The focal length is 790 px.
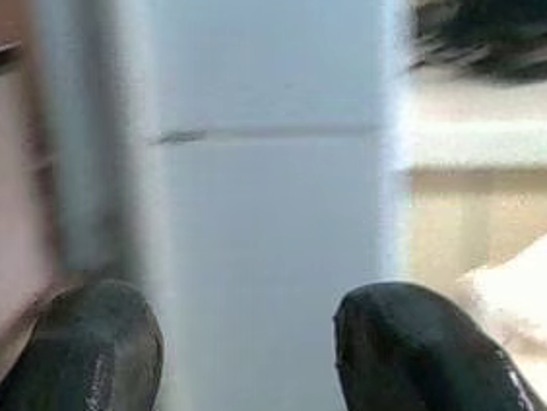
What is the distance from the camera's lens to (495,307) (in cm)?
41.5

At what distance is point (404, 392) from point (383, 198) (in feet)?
1.124

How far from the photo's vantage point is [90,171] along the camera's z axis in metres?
0.408

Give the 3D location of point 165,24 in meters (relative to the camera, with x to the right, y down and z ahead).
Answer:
(-0.054, -0.090, 0.391)

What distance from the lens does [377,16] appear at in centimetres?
38.4

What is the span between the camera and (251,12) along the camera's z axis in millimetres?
387

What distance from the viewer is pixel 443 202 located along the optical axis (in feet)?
2.089

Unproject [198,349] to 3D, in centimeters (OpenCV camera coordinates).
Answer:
(-4.3, 8.4, 45.3)

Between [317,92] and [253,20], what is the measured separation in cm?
4.7

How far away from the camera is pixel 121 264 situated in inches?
16.76

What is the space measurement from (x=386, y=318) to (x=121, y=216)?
337 mm

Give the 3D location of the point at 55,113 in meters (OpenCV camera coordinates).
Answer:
(-0.113, -0.048, 0.402)

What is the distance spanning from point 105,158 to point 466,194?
0.330 metres

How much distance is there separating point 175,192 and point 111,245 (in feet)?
0.148

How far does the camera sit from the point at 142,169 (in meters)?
0.409

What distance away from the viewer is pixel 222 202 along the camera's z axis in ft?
1.390

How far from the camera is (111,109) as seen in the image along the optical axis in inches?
15.59
